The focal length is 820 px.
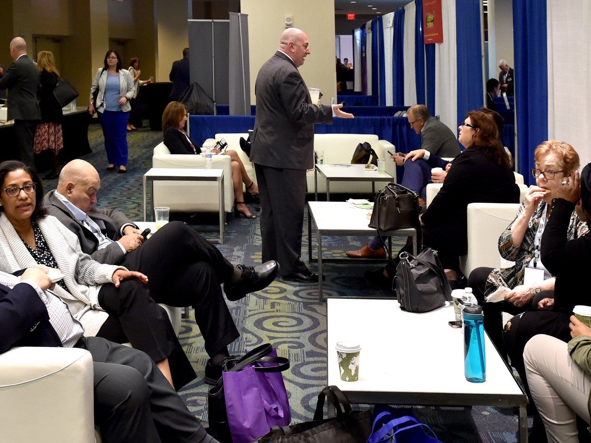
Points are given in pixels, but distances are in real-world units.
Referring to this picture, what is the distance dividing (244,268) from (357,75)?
18.0 meters

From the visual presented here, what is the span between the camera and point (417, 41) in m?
10.4

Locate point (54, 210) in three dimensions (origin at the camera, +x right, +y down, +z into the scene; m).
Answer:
(-1.02, -0.05, 3.52)

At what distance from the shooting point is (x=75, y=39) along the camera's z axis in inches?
792

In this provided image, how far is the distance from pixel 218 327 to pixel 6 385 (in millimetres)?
1556

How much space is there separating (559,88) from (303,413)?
3.20 meters

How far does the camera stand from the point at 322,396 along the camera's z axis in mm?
2420

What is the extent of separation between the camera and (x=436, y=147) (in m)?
7.19

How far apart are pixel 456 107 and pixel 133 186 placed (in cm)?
396

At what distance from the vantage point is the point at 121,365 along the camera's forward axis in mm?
2584

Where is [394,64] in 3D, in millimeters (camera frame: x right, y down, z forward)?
(1534, -2446, 12581)

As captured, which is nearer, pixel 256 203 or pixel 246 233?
pixel 246 233

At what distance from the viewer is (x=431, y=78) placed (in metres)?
9.59

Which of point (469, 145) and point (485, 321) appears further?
point (469, 145)

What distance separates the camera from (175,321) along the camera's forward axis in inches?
163

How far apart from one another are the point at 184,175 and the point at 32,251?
370cm

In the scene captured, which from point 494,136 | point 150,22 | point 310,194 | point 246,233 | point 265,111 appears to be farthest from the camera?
point 150,22

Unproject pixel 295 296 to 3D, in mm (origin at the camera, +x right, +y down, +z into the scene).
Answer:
(0, 478, 5258)

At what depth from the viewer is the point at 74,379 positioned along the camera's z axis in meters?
2.25

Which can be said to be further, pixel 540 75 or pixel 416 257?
pixel 540 75

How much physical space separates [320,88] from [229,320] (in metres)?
8.54

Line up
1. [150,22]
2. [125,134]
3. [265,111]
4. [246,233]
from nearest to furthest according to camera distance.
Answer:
[265,111] < [246,233] < [125,134] < [150,22]

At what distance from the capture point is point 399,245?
260 inches
